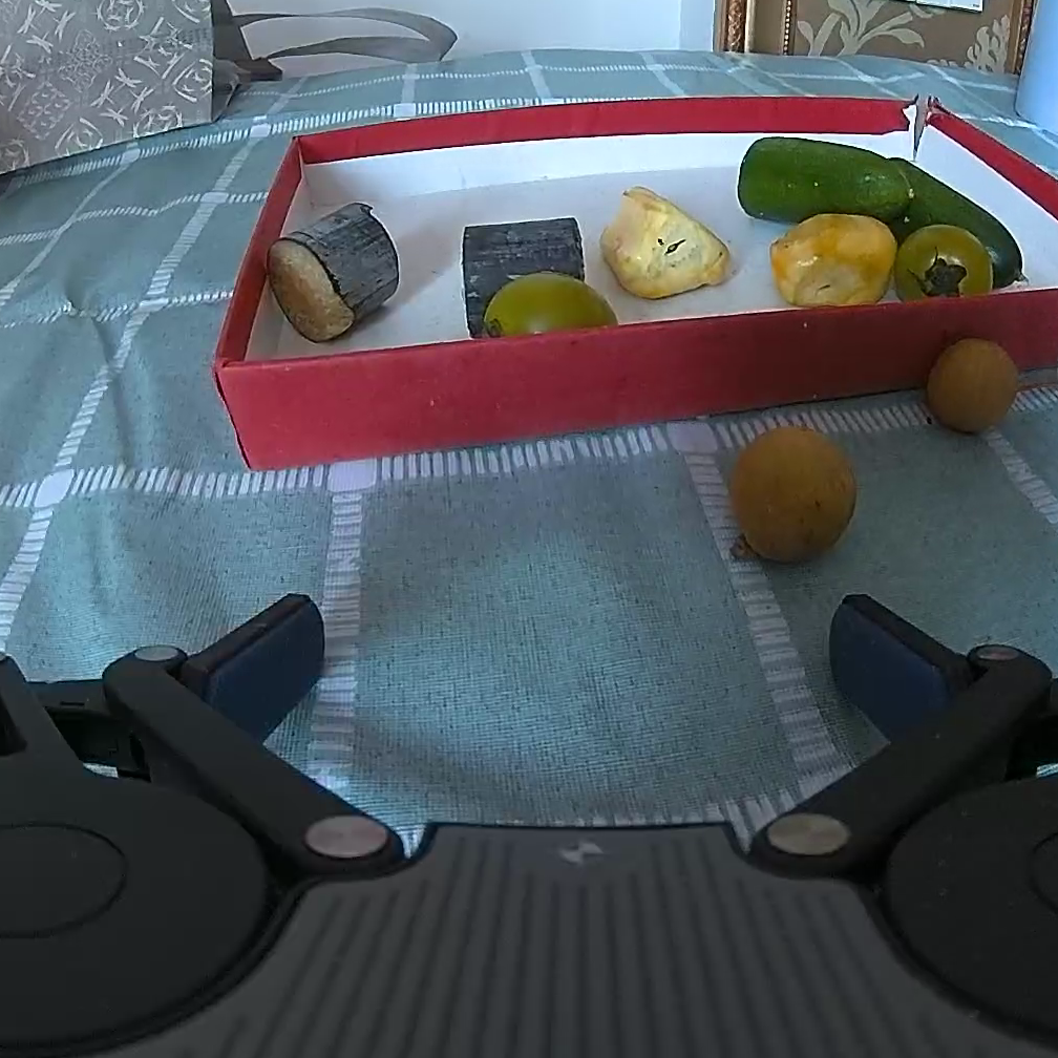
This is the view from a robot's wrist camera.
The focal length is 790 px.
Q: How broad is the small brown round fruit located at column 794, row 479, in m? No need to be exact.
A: 0.03 meters, roughly.
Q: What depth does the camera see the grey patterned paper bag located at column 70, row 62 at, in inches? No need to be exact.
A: Depth: 15 inches.
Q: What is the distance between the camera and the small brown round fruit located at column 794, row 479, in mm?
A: The camera is 162 millimeters from the small brown round fruit located at column 794, row 479.
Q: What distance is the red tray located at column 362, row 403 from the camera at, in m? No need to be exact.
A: About 0.19 meters.
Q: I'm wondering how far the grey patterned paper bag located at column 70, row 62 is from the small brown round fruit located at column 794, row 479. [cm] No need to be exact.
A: That's roughly 50 centimeters.
